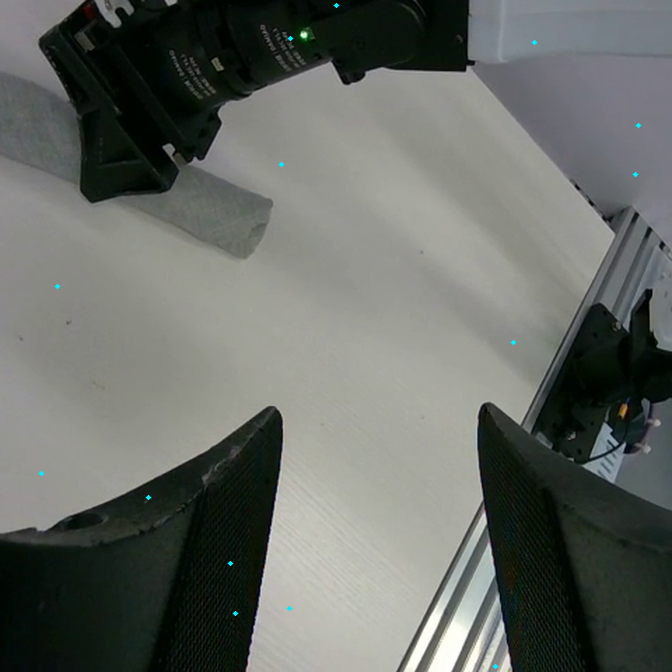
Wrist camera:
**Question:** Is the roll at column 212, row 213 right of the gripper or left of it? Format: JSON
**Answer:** {"estimate": "left"}

